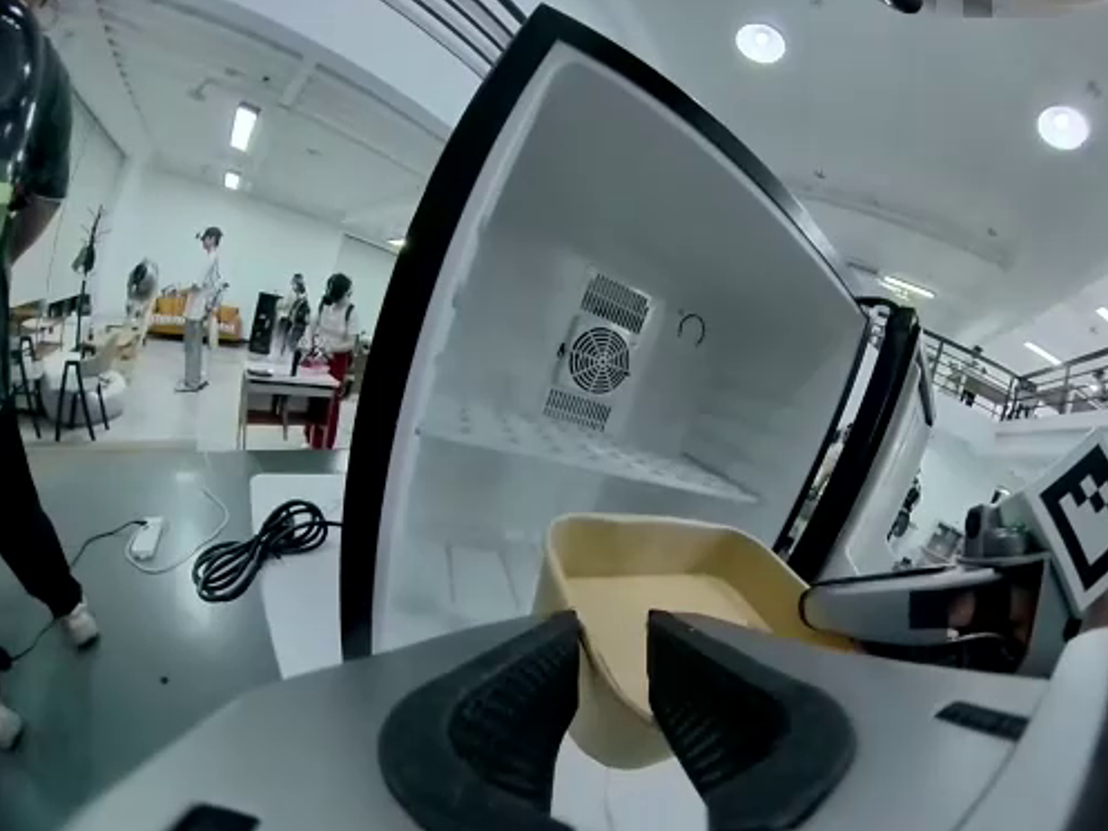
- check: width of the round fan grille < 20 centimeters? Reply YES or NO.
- YES
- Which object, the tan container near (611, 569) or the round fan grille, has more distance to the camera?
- the round fan grille
